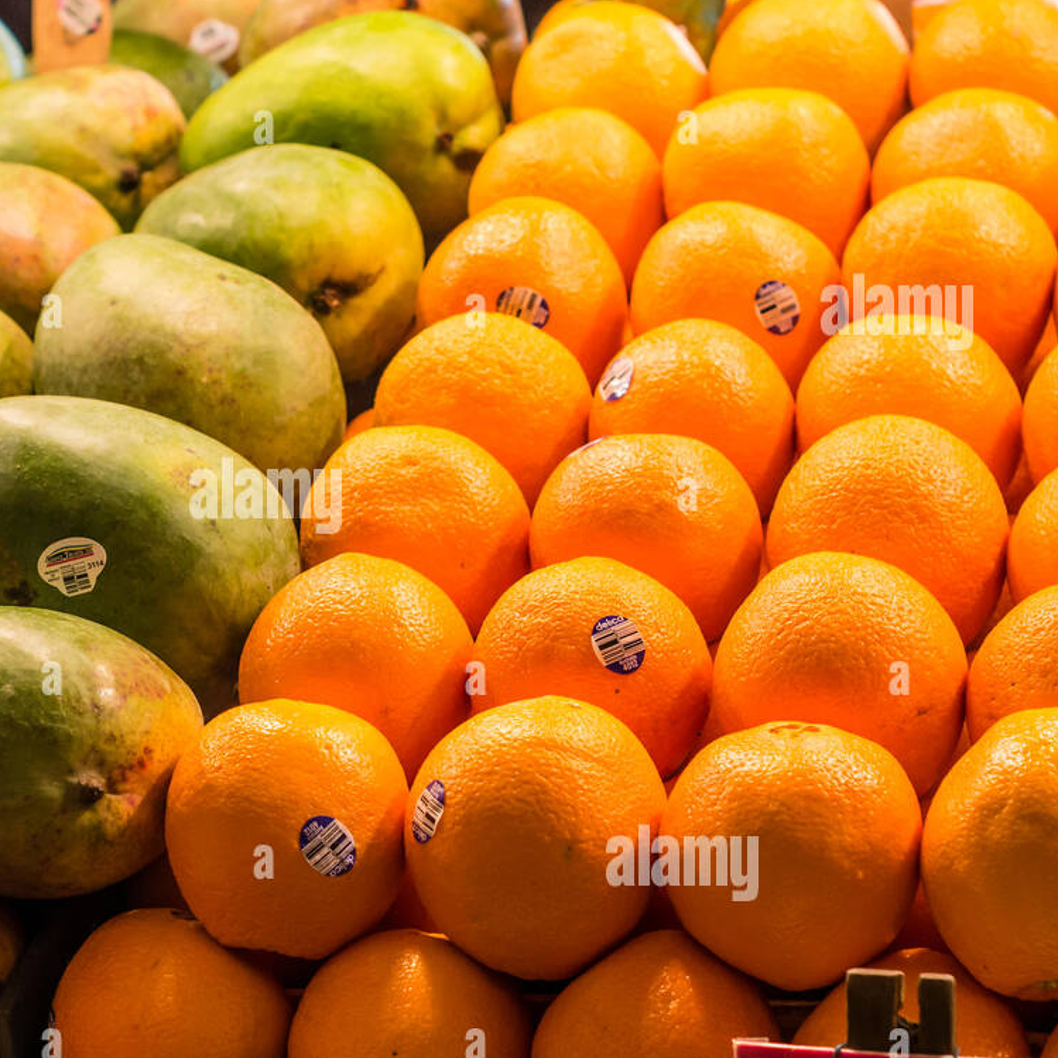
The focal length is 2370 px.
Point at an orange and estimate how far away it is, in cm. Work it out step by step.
Location: (530, 835)
Endpoints: (504, 971), (560, 699)
Span in the image = sqrt((560 - 504)^2 + (971 - 699)^2) = 278 px
Actual span: about 8.1 cm
Depth = focal length * actual span / span in the image = 2370 * 8.1 / 278 = 69.1 cm
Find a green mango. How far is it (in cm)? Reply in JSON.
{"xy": [106, 524], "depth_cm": 80.1}
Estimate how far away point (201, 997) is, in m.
0.724
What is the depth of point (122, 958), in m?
0.742
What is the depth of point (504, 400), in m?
0.859
